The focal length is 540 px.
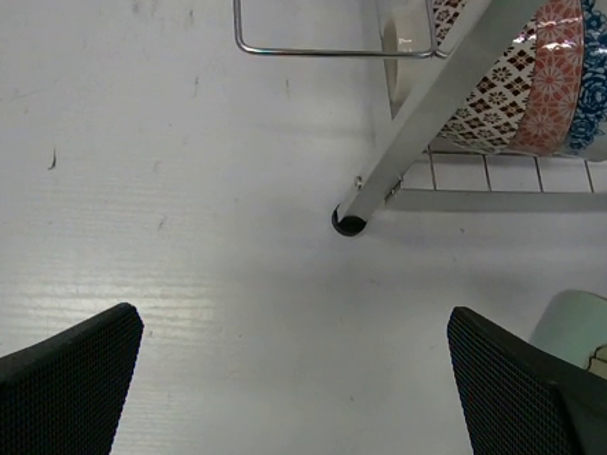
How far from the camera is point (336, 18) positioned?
1.367 ft

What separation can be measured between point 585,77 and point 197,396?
27.7 centimetres

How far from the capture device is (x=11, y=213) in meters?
0.332

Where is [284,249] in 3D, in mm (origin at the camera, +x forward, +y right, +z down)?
(353, -13, 15)

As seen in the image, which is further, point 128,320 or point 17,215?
point 17,215

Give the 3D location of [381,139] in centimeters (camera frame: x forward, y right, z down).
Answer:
(26.4, 3.8, -4.3)

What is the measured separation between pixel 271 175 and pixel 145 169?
8.3 cm

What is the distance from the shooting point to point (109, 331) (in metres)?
0.129

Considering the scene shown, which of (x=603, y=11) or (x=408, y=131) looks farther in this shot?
(x=603, y=11)

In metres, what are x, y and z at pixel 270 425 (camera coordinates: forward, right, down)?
(0.318, -0.020, 0.119)

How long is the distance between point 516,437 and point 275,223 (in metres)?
0.271

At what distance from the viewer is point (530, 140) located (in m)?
0.296

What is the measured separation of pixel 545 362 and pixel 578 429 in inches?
1.05

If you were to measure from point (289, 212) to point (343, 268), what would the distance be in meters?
0.052

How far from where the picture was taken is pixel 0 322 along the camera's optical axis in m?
0.311

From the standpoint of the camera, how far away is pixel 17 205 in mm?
334

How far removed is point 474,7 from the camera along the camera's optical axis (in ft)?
0.566

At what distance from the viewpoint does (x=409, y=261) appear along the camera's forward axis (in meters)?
0.366

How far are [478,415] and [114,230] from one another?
0.273 m

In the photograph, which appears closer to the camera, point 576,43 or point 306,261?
point 576,43

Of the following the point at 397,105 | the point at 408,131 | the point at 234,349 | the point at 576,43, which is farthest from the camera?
the point at 234,349

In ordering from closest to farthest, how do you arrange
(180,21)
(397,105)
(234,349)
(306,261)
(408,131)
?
(408,131), (397,105), (234,349), (306,261), (180,21)

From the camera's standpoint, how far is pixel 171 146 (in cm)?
36.2
